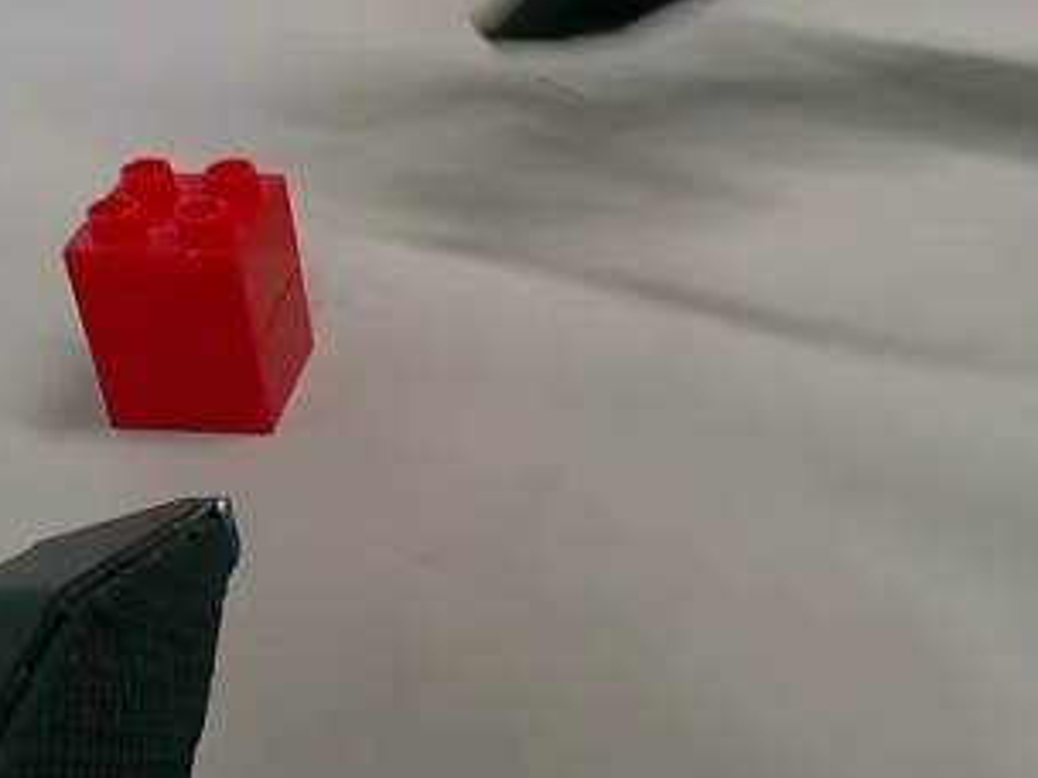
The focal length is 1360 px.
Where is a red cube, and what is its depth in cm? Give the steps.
Position in the image: (192, 298)
Opposite edges: (189, 172), (189, 431)
Span in pixels = 431 - 172 = 259 px
Real span ≈ 4.6 cm
Distance from the camera = focal length × real span / span in pixels = 1360 × 4.6 / 259 = 24.2 cm
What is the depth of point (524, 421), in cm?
24.1
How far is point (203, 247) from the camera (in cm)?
21.9
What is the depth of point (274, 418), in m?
0.240
